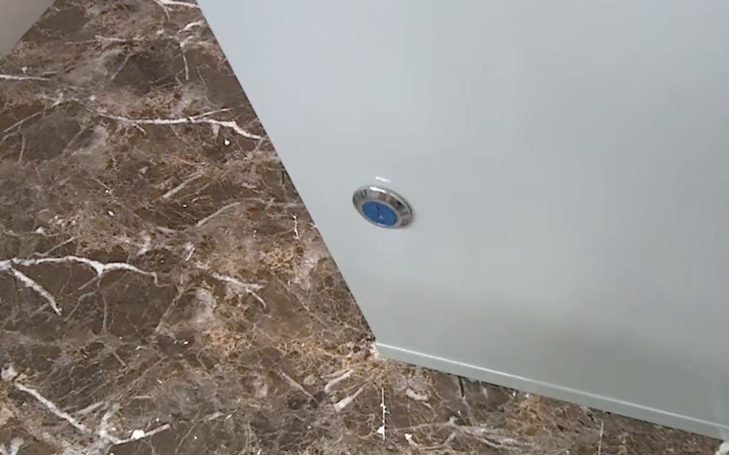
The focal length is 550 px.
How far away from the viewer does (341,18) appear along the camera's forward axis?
0.558 ft

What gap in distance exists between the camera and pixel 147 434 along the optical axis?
40.6 centimetres

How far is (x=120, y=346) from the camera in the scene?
17.99 inches

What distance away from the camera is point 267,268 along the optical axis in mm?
463

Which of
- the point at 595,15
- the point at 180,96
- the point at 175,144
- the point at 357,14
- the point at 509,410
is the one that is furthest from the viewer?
the point at 180,96

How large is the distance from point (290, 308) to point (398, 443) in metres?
0.136

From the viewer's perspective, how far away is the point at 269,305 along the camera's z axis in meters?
0.442

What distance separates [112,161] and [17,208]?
9.7 cm

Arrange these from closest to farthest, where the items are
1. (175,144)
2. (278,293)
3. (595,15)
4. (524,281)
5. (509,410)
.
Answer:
(595,15)
(524,281)
(509,410)
(278,293)
(175,144)

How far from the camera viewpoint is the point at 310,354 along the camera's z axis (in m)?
0.407

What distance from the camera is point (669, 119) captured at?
15.2 cm

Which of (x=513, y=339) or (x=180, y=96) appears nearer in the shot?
(x=513, y=339)

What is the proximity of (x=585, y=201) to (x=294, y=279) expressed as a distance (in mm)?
295

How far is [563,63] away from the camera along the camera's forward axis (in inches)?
5.96

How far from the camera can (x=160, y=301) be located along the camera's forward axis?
47.2 cm

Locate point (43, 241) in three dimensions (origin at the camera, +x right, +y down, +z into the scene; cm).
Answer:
(-29.0, 1.7, 54.7)

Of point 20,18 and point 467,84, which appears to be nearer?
point 467,84

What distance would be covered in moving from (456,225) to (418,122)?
5.6 centimetres

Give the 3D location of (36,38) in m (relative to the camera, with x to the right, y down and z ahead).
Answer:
(-0.386, -0.205, 0.746)

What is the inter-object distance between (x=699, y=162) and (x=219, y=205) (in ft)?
1.385

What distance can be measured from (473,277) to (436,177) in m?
0.068

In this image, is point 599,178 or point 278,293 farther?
point 278,293

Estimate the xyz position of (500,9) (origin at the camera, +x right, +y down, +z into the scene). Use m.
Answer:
(0.036, -0.052, 0.147)
